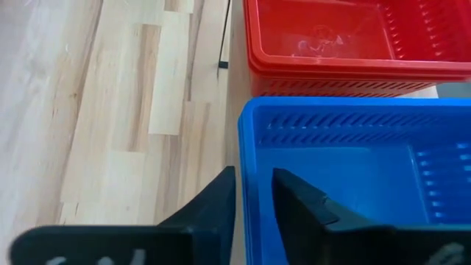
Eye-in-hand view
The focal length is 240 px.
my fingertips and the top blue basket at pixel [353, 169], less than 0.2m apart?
yes

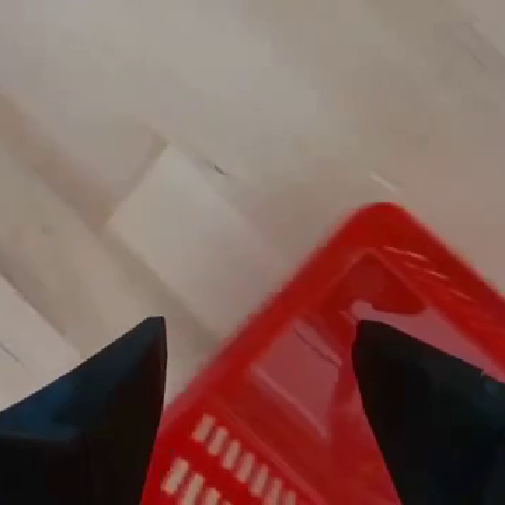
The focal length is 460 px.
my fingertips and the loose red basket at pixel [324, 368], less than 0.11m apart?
yes

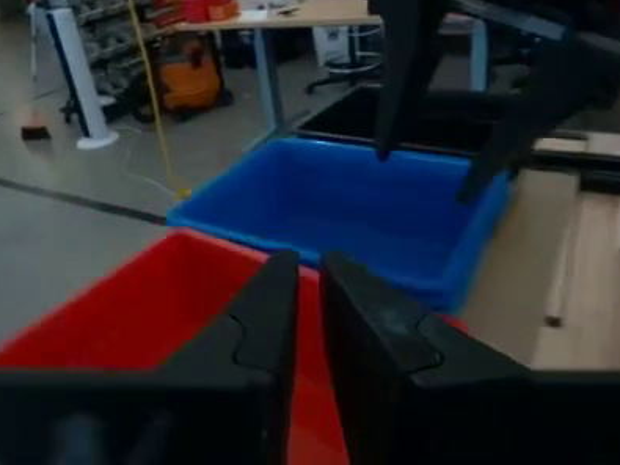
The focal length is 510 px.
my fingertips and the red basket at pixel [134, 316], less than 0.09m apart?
no

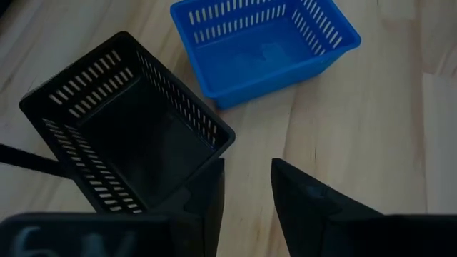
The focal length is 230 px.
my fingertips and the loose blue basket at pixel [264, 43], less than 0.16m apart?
no

